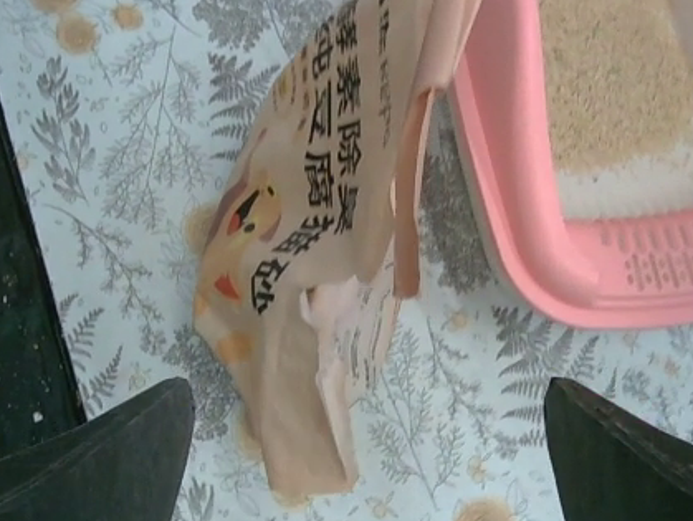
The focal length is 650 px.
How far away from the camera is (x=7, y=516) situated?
0.243 feet

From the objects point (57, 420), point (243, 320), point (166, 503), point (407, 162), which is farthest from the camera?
point (57, 420)

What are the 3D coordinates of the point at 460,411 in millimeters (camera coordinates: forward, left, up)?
(468, -84, -111)

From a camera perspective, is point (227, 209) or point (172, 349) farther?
point (172, 349)

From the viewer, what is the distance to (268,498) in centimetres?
43.5

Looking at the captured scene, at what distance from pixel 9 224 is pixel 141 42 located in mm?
163

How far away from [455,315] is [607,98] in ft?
0.735

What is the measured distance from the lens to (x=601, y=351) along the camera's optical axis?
0.494 metres

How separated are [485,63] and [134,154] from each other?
0.251 meters

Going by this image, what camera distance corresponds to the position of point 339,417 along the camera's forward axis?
0.972 ft

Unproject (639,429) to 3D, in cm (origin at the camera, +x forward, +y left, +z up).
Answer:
(10.4, -4.9, -2.8)

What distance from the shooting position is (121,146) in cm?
47.7

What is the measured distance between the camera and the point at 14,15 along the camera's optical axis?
0.488 m

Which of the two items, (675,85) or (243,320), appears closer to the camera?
(243,320)

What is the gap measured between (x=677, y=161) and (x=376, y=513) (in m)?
0.379

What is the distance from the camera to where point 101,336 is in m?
0.444

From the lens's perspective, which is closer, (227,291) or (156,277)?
(227,291)

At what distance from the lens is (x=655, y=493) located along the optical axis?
3.38 inches

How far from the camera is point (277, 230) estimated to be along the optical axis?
0.321 metres

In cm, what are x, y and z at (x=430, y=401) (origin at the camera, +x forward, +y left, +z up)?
(46.6, -6.2, -10.3)

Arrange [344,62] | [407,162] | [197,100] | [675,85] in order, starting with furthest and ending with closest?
[675,85]
[197,100]
[344,62]
[407,162]

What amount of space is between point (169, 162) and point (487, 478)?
1.064ft

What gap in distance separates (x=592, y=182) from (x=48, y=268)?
414 millimetres
